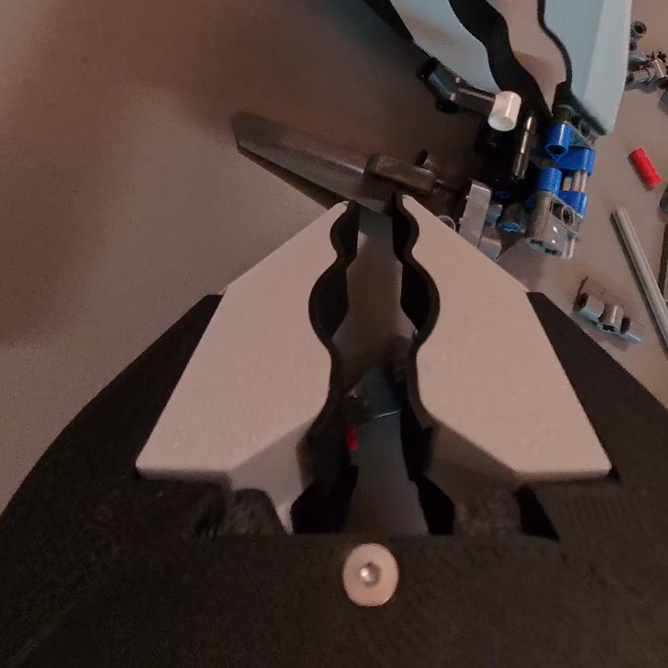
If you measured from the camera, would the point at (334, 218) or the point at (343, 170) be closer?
point at (334, 218)
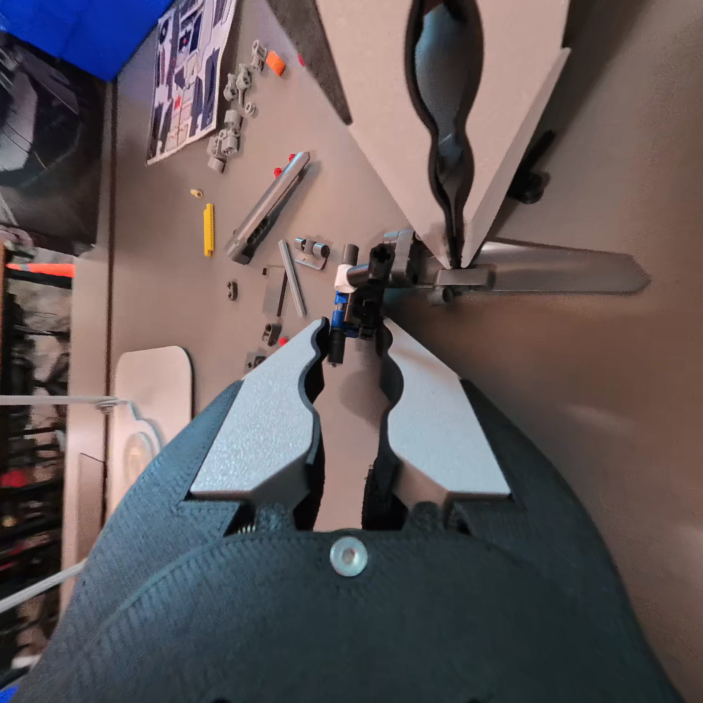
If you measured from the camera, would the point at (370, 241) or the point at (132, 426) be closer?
point at (370, 241)
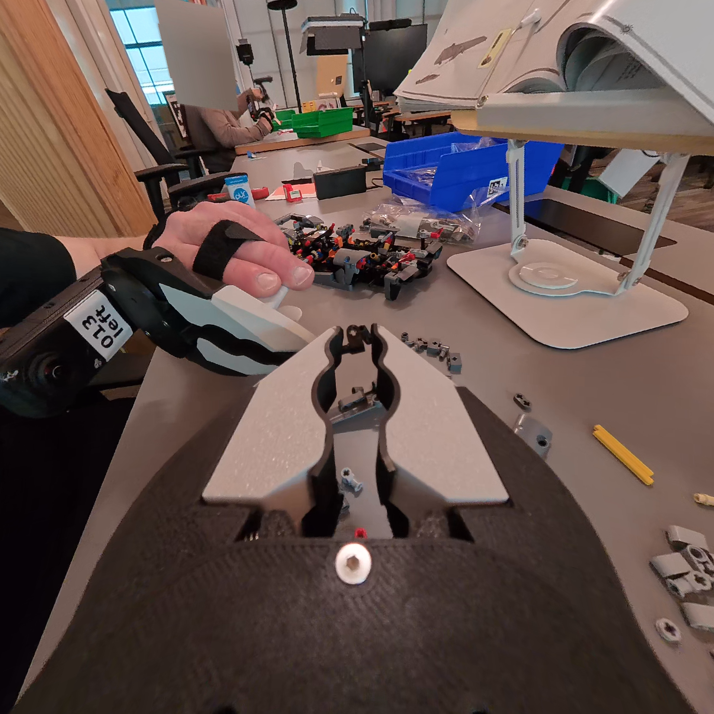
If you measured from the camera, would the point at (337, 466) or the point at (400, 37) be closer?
point at (337, 466)
